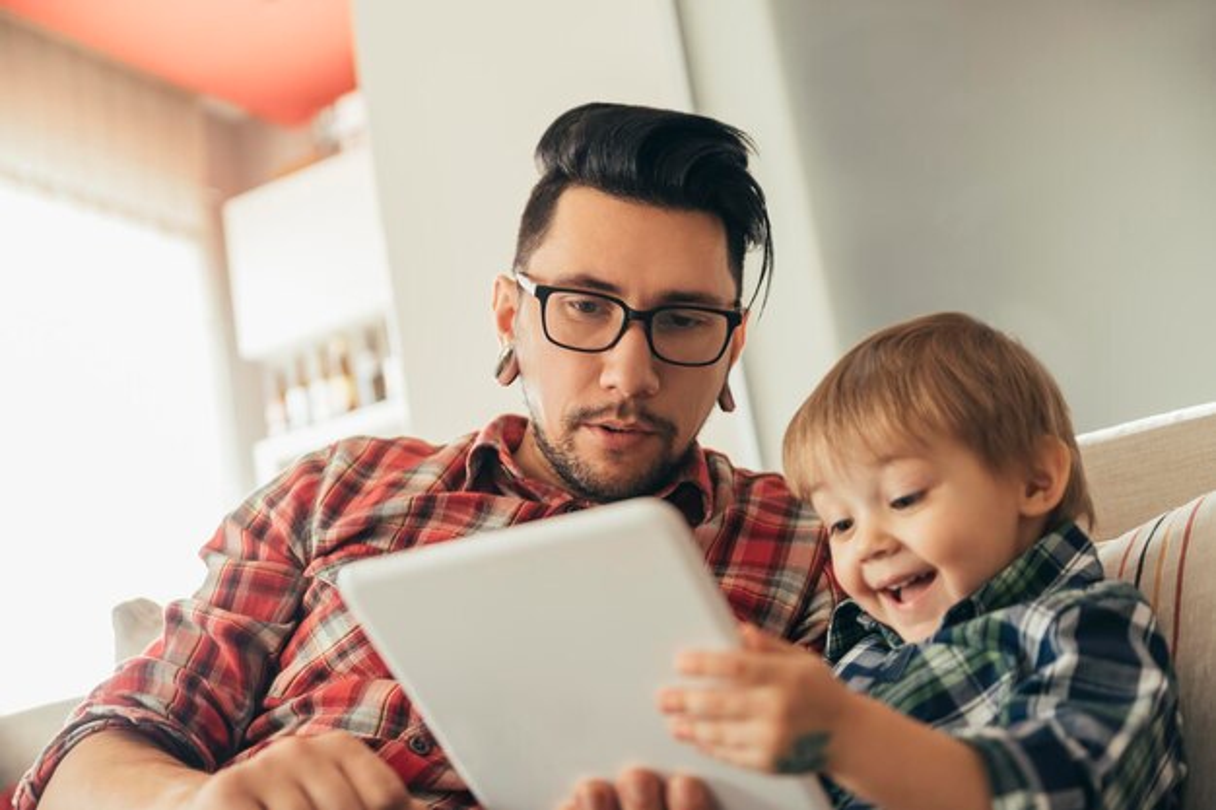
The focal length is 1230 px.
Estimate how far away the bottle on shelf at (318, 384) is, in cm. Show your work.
Opposite edges: (315, 348), (320, 422)
Real size ≈ 28.5 cm
Size in pixels = √((320 − 315)² + (422 − 348)²) = 74 px
Distance from the camera = focal length × real size / size in pixels = 1230 × 28.5 / 74 = 473.7 cm
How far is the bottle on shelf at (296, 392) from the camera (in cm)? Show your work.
Opposite edges: (293, 358), (301, 427)
Real size ≈ 26.9 cm
Size in pixels = √((301 − 293)² + (427 − 358)²) = 69 px
Distance from the camera = focal length × real size / size in pixels = 1230 × 26.9 / 69 = 479.5 cm
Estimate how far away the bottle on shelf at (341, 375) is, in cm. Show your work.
Opposite edges: (338, 336), (345, 413)
Real size ≈ 29.2 cm
Size in pixels = √((345 − 338)² + (413 − 336)²) = 77 px
Distance from the camera = focal length × real size / size in pixels = 1230 × 29.2 / 77 = 466.4 cm
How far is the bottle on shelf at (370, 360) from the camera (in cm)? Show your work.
Opposite edges: (369, 326), (373, 403)
Real size ≈ 28.9 cm
Size in pixels = √((373 − 369)² + (403 − 326)²) = 77 px
Distance from the camera = focal length × real size / size in pixels = 1230 × 28.9 / 77 = 461.6 cm
